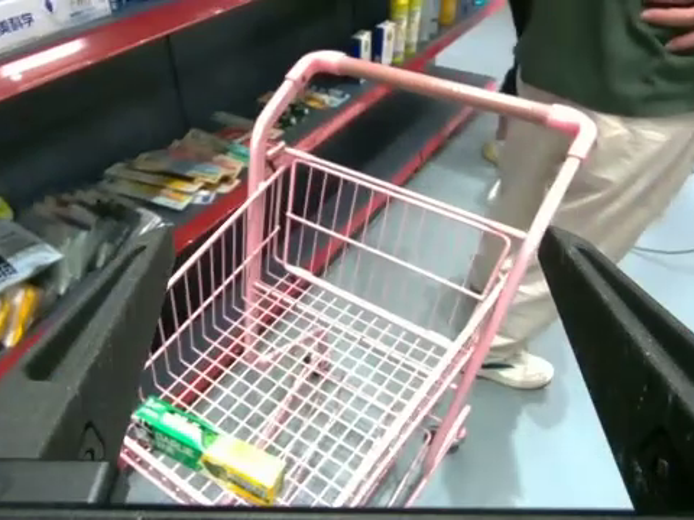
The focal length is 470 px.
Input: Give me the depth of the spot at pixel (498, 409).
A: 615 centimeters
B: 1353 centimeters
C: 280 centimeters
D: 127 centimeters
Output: D
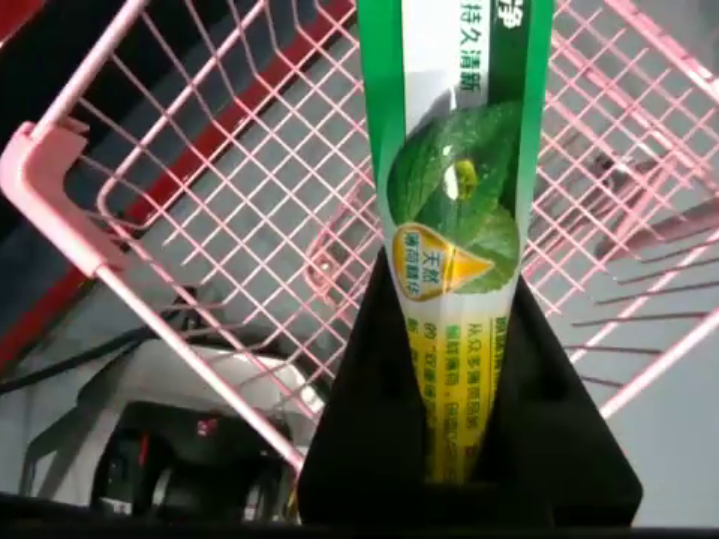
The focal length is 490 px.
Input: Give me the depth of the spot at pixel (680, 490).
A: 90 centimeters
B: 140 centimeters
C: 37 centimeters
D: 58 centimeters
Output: A
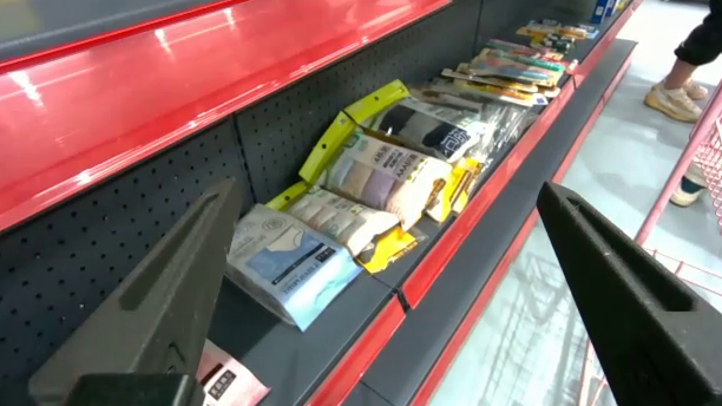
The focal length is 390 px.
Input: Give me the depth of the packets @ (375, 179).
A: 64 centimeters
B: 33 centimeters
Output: A
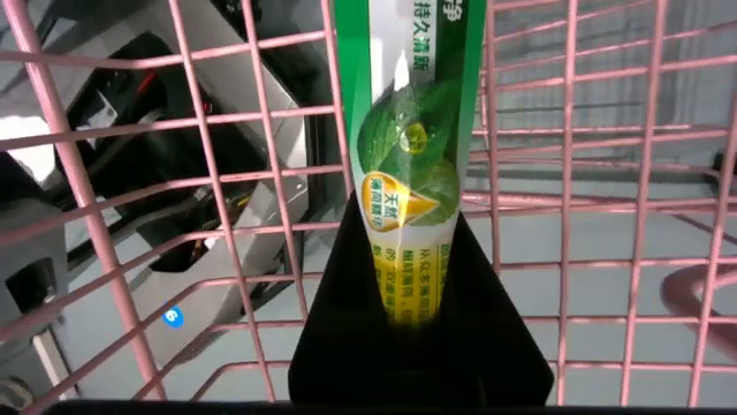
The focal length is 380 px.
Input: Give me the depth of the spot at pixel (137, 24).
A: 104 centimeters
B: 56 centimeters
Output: B
